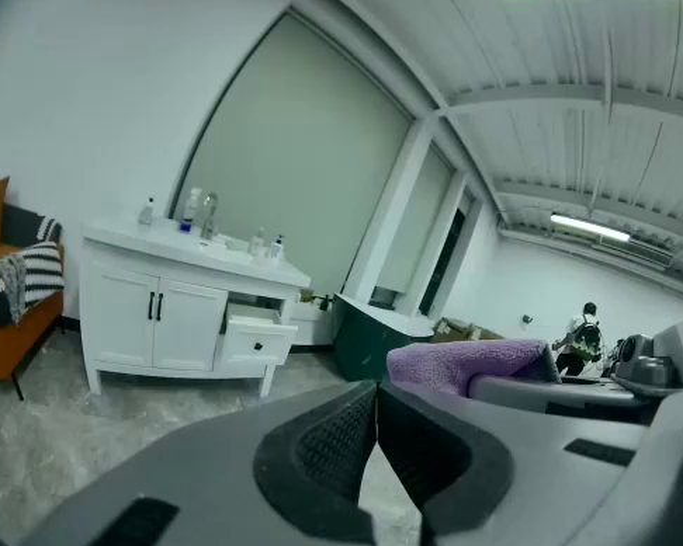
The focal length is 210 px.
- the spot at pixel (335, 277) camera depth (feet): 7
- the spot at pixel (309, 235) depth (feet): 6
- the spot at pixel (218, 385)-the drawer at (260, 337) closer to camera: drawer at (260, 337)
- greater camera distance (the purple cloth at (464, 362), the spot at pixel (413, 425)): purple cloth at (464, 362)
- sensor-to-spot at pixel (450, 322) distance (feet): 9
